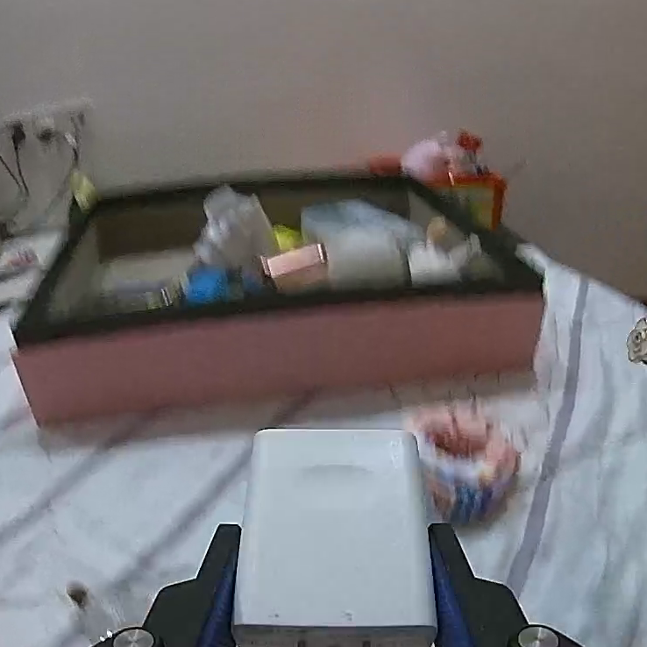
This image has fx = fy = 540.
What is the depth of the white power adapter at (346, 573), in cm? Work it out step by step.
Real size ≈ 3.7 cm
Endpoints: (237, 573), (431, 573)
Size in pixels = 431 − 237 = 194 px
Distance from the camera = focal length × real size / size in pixels = 540 × 3.7 / 194 = 10.3 cm
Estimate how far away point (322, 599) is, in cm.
9.4
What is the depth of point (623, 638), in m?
0.159
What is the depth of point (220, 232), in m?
0.358
